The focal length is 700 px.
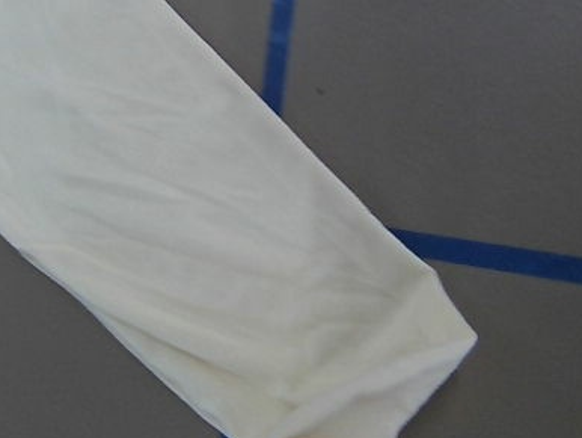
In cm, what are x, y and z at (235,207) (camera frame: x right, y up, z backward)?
(-2.4, 0.5, -30.6)

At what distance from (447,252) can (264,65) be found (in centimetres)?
10.9

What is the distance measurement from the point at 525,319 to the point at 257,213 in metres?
0.114

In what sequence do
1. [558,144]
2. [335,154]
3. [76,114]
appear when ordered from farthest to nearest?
[76,114] → [335,154] → [558,144]

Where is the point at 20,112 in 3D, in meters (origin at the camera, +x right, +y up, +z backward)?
(-0.134, 0.053, -0.333)

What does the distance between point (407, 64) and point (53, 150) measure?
0.559ft

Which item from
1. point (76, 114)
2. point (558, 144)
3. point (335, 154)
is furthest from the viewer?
point (76, 114)

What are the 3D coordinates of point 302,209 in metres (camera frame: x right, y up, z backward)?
(0.005, 0.004, -0.299)

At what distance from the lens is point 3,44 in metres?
0.334

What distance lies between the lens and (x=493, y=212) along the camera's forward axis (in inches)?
11.04

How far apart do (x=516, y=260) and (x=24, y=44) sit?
245mm

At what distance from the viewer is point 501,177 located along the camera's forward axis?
0.916ft

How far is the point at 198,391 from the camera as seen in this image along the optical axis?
30.9cm

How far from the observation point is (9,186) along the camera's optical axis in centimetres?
33.5

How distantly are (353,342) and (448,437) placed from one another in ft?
0.167

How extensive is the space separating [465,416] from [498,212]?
0.265 feet

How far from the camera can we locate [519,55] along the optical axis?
275mm

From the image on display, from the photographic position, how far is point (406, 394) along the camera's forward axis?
284mm

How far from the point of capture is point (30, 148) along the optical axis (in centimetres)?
33.1

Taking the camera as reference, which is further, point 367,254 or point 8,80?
point 8,80

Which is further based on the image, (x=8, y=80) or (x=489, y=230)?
(x=8, y=80)

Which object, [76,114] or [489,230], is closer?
[489,230]

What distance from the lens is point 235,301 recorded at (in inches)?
12.12
